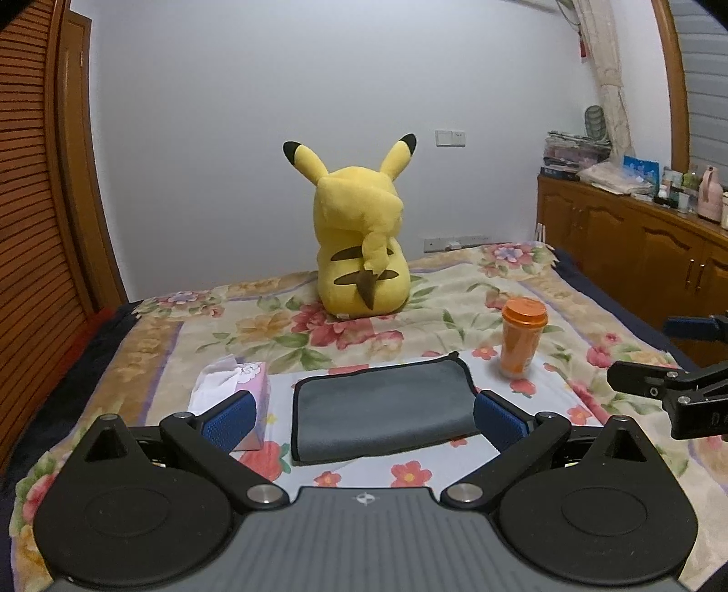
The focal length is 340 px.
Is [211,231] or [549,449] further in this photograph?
[211,231]

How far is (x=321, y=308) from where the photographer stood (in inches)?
34.83

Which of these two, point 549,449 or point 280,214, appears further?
point 280,214

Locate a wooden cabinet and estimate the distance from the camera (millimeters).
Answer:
(637, 255), 1118 millimeters

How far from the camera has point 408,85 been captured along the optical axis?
1.442m

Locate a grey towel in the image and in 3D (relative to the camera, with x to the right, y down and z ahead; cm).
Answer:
[382, 405], at (2.3, 14.0, 51.2)

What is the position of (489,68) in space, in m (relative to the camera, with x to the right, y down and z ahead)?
(0.679, -1.373, 1.421)

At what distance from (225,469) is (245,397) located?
0.064 m

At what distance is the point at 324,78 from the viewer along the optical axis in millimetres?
1365

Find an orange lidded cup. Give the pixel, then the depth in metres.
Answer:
(521, 337), 0.515 metres

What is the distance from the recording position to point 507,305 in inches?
20.77

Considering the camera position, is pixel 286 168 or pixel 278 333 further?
pixel 286 168

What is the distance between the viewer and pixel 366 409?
508 millimetres

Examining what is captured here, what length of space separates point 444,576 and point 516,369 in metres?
0.571

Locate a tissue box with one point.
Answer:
[232, 387]

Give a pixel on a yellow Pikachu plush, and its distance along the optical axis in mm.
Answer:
[360,246], 777 mm

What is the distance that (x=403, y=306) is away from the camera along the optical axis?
86.4cm

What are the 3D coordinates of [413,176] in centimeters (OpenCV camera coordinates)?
(24.5, -74.0, 168.3)

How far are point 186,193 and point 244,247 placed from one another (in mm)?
445

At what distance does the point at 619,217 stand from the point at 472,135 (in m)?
0.898

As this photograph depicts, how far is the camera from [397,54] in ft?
4.428

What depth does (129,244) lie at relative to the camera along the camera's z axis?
1.549m
